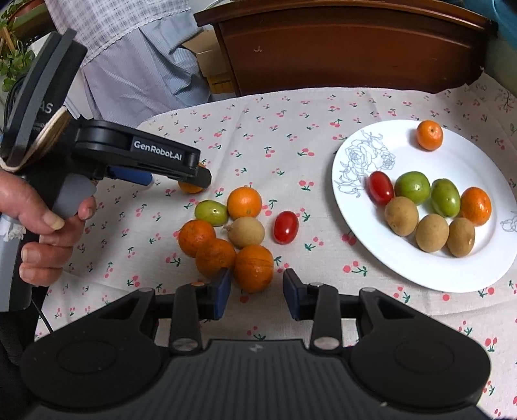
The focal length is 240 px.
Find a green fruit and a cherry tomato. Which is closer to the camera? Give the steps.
Green fruit: pixel (212, 212), depth ~ 20.7 cm
Cherry tomato: pixel (381, 187), depth ~ 17.7 cm
Comparison: 17.7 < 20.7
Closer: cherry tomato
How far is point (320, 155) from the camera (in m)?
0.244
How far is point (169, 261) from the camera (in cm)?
20.8
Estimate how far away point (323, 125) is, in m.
0.272
